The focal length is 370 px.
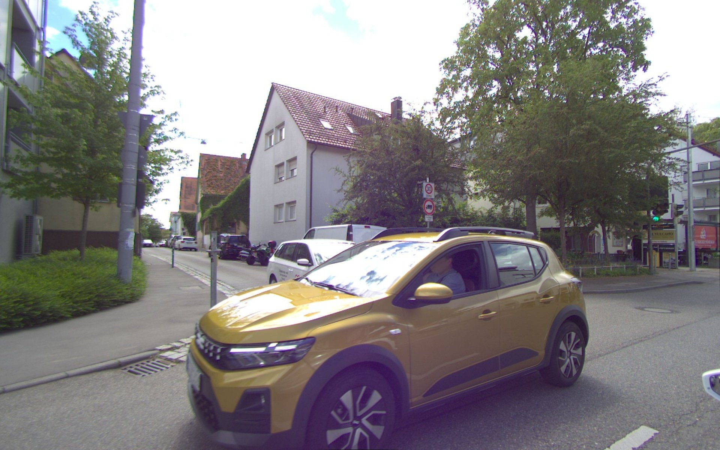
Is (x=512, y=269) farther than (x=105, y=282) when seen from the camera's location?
No

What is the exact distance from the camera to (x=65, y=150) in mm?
11419

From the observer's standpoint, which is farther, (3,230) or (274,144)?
(274,144)

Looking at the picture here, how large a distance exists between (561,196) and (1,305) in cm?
1649

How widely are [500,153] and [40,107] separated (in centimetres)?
1408

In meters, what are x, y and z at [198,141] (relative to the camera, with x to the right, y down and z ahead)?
(-12.11, -6.14, 27.19)

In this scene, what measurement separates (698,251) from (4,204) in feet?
122

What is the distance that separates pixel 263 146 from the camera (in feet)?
93.1

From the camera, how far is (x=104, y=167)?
11.2 meters

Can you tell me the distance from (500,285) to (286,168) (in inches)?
890

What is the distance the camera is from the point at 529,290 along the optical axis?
11.4ft

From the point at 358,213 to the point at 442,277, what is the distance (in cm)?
1438

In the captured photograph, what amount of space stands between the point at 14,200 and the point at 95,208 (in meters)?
2.59

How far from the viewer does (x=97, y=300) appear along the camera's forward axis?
7.43m

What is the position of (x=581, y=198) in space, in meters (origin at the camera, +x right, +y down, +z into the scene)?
(8.30, -1.07, 13.98)

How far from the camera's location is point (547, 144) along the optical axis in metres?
14.5

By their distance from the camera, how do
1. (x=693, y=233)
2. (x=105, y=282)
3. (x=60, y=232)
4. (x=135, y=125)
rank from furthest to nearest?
(x=693, y=233)
(x=60, y=232)
(x=135, y=125)
(x=105, y=282)

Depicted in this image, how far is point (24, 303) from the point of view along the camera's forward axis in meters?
6.03

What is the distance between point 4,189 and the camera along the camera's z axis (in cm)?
1151

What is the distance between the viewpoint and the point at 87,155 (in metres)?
11.3

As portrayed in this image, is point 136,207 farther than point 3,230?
No

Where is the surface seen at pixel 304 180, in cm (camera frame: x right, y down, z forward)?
(-351, -272, 2225)

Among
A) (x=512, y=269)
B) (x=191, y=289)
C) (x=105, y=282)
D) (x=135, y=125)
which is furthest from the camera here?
(x=191, y=289)
